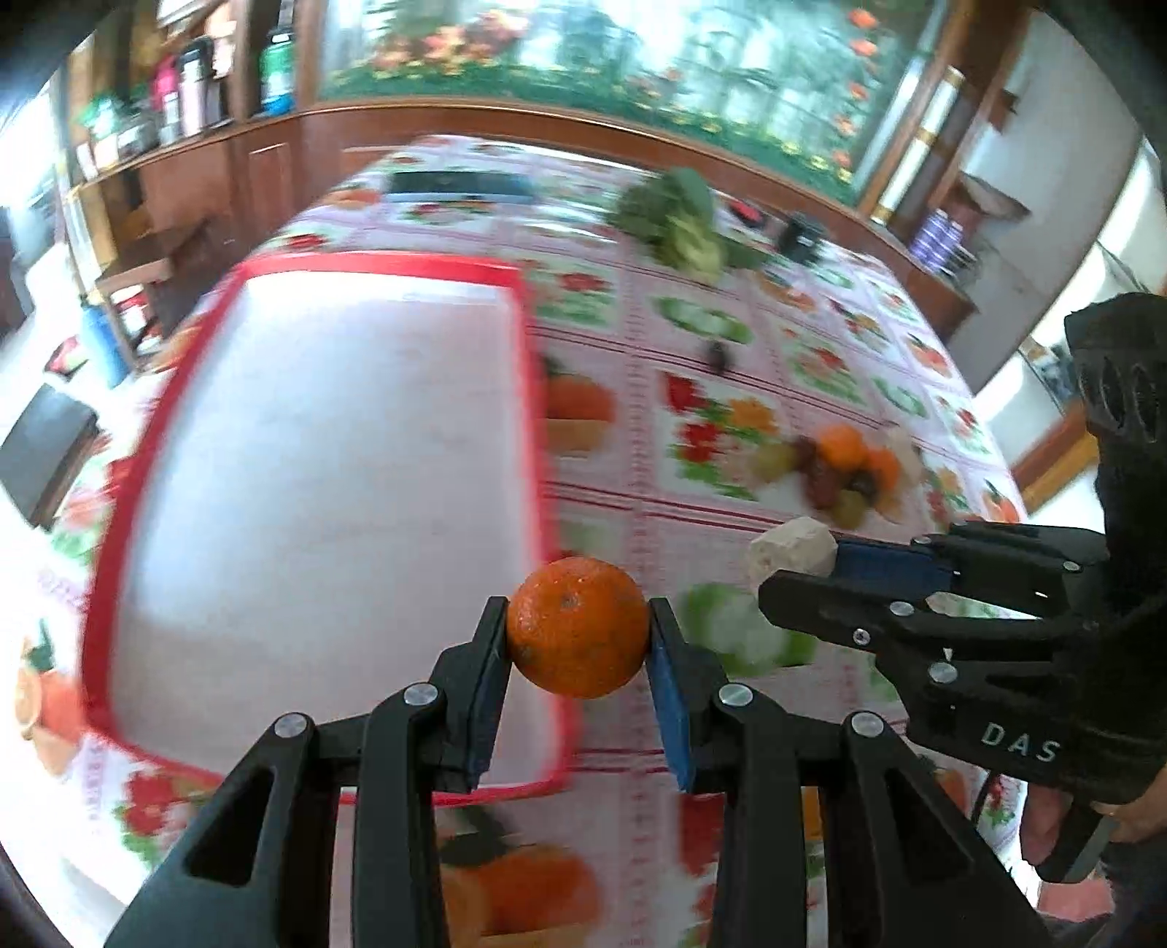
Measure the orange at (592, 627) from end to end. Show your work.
True size ≈ 3.4 cm
Edges: (507, 627), (648, 627)
Size in the image = 648 - 507 = 141 px
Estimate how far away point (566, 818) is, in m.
0.138
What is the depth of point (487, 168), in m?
0.442
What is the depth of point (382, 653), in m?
0.154
